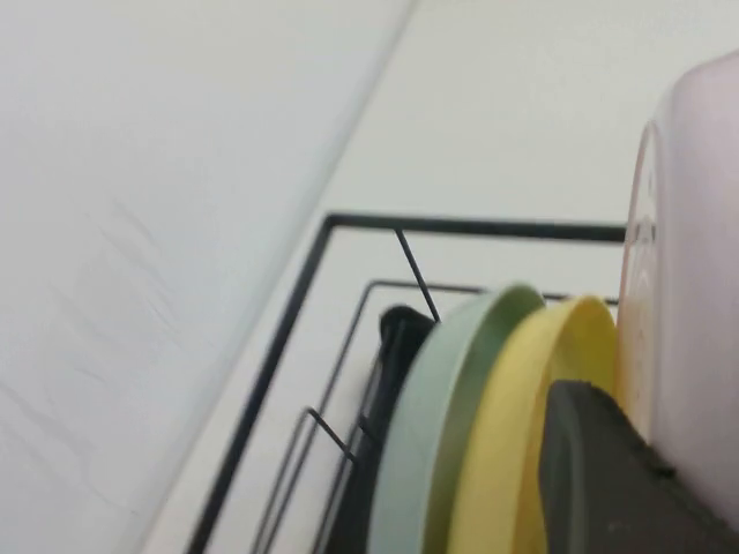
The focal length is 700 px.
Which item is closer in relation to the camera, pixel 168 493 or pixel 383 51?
pixel 168 493

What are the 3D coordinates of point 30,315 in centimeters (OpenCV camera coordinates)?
(-17.1, 1.5, 36.5)

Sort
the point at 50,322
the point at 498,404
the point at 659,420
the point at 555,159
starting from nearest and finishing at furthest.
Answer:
the point at 659,420, the point at 498,404, the point at 50,322, the point at 555,159

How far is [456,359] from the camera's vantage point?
21.7 centimetres

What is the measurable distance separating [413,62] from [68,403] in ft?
1.435

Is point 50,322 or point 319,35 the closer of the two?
point 50,322

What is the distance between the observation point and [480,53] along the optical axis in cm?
62.3

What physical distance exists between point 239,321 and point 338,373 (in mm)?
87

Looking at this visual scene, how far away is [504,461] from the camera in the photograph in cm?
19.0

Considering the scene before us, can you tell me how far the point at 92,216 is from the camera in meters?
0.390

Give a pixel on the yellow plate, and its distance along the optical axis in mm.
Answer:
(520, 440), 191 mm

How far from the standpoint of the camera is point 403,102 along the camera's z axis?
0.629 m

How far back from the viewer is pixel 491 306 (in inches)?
9.39

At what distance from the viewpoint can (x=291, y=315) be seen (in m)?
0.370

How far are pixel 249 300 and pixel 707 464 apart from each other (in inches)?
17.36

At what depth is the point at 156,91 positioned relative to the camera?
0.421m

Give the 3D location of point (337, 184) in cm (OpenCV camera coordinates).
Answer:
(-2.1, -8.8, 60.0)

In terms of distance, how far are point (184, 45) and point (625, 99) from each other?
316mm

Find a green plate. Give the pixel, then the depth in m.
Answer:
(445,428), 0.205 m
